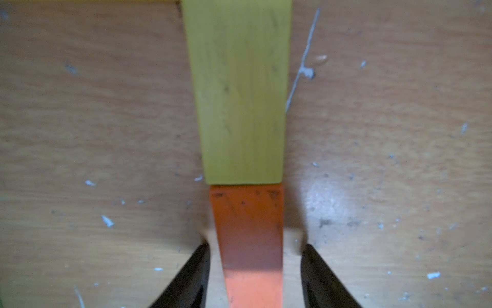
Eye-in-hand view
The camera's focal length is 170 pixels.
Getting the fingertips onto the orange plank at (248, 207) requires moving 0.1 inches to the left, 1.5 inches up and 0.3 inches back.
